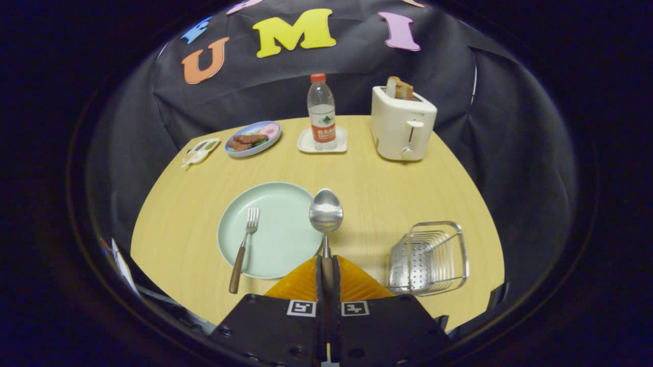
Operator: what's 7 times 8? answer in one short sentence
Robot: 7 times 8 is 56.
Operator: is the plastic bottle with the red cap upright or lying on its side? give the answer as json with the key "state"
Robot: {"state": "upright"}
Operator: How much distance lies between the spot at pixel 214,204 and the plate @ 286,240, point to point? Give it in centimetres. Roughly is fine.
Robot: Close to 23 cm.
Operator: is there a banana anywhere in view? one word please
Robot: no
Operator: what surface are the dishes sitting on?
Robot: a light wooden table
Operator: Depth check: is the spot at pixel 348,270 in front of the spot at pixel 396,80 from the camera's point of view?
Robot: yes
